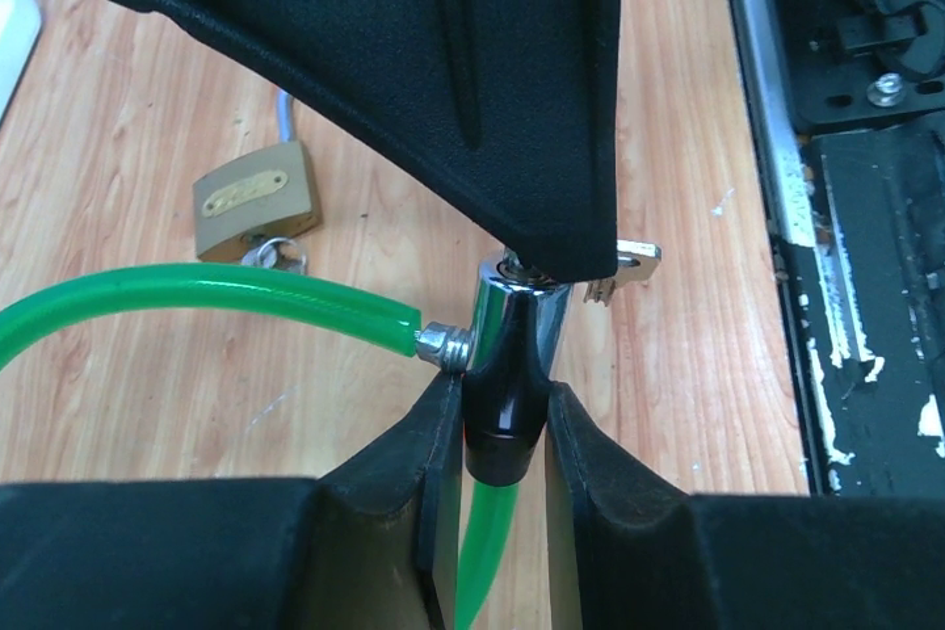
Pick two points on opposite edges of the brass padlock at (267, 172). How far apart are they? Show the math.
Real span ≈ 6.7 cm
Edge pixels: (193, 197), (310, 158)
Span in pixels = √((310 - 193)² + (197 - 158)²) = 123 px
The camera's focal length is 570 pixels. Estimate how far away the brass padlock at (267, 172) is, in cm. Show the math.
Distance from the camera = focal length · real span / span in pixels = 570 · 6.7 / 123 = 31.0 cm
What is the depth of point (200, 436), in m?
0.27
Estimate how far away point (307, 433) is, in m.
0.26
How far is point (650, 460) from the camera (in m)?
0.22
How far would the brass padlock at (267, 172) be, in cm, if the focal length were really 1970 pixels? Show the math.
Distance from the camera = focal length · real span / span in pixels = 1970 · 6.7 / 123 = 107.3 cm
